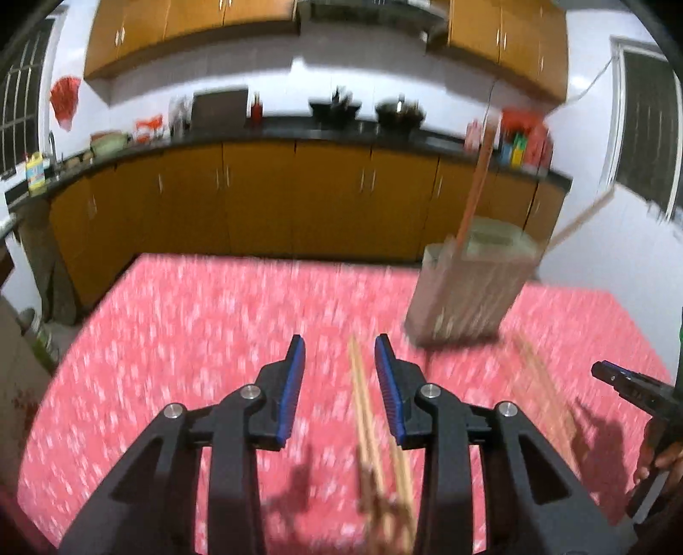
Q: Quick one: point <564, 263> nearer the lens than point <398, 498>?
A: no
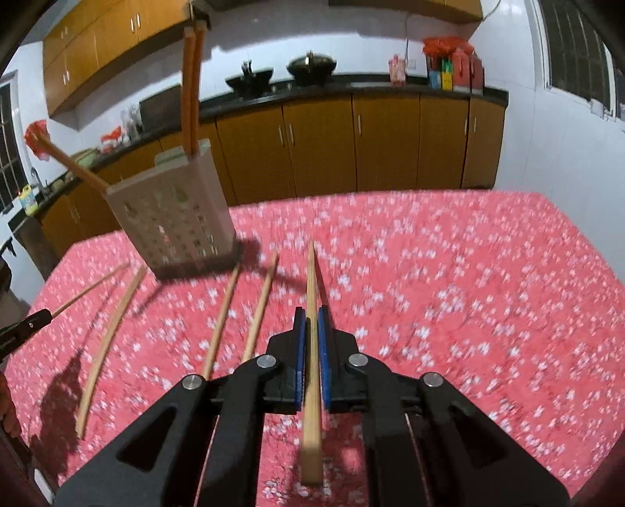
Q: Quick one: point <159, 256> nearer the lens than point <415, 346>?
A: no
